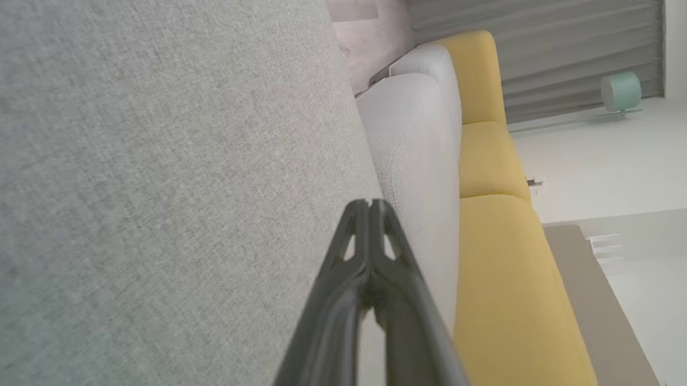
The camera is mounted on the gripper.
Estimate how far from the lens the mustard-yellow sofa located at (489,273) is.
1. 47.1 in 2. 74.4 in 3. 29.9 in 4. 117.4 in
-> 1
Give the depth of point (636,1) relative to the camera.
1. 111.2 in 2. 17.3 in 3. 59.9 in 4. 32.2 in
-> 1
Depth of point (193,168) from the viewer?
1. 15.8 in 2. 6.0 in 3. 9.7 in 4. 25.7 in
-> 2
